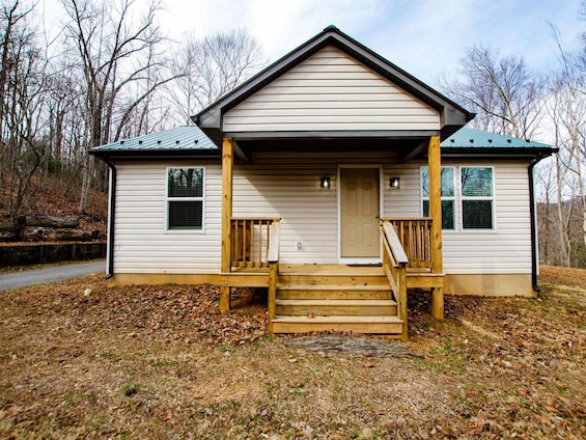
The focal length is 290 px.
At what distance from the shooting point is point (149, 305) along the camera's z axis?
5.59 metres

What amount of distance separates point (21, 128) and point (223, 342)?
18.7 metres

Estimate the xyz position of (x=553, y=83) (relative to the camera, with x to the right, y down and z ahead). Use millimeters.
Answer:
(16679, -8740, 18440)

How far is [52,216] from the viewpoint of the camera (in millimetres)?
14973

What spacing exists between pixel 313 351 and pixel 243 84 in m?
4.50

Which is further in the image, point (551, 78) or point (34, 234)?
point (551, 78)

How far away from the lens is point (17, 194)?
49.7ft

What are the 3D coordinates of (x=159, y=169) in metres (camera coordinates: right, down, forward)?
(-3.31, -1.24, 7.17)

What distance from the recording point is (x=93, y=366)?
3.44 meters

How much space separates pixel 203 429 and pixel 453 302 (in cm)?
548

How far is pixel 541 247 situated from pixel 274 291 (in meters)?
25.2

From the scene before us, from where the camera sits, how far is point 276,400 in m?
2.90

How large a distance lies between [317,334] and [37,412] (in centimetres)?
315

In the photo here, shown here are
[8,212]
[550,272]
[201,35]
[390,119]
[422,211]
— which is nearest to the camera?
[390,119]

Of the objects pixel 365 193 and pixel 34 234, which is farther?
pixel 34 234

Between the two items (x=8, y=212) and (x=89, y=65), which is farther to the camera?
(x=89, y=65)

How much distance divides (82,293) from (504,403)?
7630mm

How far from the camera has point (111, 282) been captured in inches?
277

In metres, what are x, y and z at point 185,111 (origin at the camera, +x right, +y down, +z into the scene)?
(-8.54, -8.58, 22.94)

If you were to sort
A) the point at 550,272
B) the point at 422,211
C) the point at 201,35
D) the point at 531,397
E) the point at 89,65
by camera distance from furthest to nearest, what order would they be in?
1. the point at 201,35
2. the point at 89,65
3. the point at 550,272
4. the point at 422,211
5. the point at 531,397

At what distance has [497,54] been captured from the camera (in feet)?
63.9

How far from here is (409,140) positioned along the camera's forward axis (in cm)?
581

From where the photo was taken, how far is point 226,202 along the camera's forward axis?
5.16 meters
